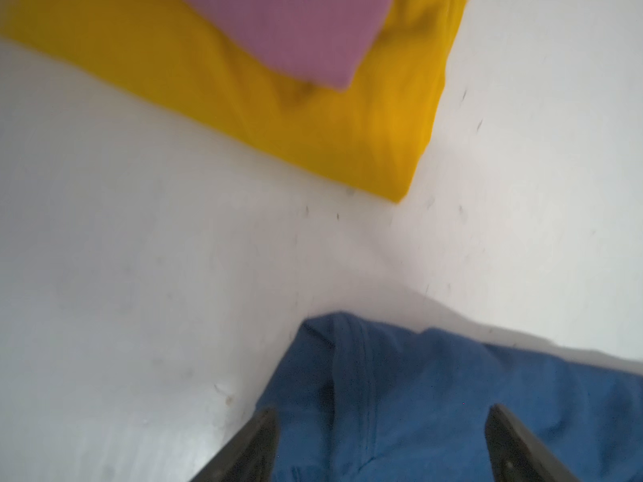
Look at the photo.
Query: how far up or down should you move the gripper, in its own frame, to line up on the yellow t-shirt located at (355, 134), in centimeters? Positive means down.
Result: -7.9
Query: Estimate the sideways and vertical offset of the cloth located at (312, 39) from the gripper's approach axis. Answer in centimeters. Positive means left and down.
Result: (+1.5, -10.5)
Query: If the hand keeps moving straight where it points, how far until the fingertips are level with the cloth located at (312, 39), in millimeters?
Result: 39
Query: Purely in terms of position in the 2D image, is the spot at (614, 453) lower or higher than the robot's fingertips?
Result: lower
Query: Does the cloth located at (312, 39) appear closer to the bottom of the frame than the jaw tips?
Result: no
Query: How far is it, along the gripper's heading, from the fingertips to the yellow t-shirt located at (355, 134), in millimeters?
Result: 48
